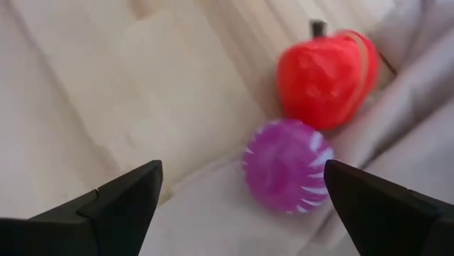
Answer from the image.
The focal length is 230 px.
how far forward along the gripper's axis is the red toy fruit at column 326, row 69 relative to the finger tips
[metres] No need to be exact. It's 0.04 m.
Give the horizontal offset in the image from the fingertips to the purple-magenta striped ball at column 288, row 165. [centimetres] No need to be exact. 2 cm to the right or so.
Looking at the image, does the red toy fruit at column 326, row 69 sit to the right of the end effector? yes
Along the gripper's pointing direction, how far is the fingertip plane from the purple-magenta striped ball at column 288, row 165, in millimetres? Looks like 13 mm.
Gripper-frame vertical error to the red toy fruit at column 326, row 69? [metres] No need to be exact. Move the gripper 0.04 m up.
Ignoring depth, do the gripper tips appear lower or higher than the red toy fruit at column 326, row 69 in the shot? The gripper tips are lower in the shot.
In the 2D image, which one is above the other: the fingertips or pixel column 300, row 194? In the 2D image, the fingertips are above pixel column 300, row 194.
